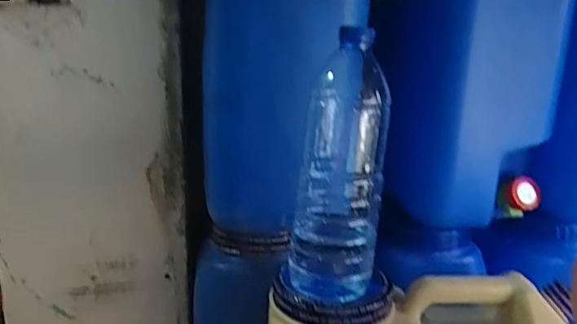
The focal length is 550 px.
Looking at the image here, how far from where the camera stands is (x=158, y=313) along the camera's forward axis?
0.819 m

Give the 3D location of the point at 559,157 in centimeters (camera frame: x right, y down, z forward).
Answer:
(32.9, -0.5, 67.3)

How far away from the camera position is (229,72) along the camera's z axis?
566 millimetres

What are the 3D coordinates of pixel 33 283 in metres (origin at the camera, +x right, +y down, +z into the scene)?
(-0.356, 0.170, 0.774)

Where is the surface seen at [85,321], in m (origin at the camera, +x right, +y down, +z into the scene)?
(-0.293, 0.232, 0.801)

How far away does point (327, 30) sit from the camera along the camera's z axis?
589 millimetres

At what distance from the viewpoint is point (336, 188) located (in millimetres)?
519

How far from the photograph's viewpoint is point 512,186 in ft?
2.248

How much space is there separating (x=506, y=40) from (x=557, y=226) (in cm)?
25.6

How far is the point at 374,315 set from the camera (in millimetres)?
522

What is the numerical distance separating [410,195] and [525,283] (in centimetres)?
17.7

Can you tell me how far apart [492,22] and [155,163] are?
444mm

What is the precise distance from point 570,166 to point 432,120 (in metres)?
0.186

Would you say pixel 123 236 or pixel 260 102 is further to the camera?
pixel 123 236

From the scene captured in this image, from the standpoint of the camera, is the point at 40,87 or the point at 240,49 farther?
the point at 40,87

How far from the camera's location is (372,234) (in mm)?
522

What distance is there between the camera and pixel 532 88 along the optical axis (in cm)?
66.7

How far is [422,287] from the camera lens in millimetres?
555

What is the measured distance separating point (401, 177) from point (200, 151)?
14.72 inches

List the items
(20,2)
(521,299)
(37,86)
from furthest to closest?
1. (37,86)
2. (20,2)
3. (521,299)

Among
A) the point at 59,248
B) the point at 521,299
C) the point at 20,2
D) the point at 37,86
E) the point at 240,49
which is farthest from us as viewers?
the point at 59,248

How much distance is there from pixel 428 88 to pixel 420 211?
0.520ft
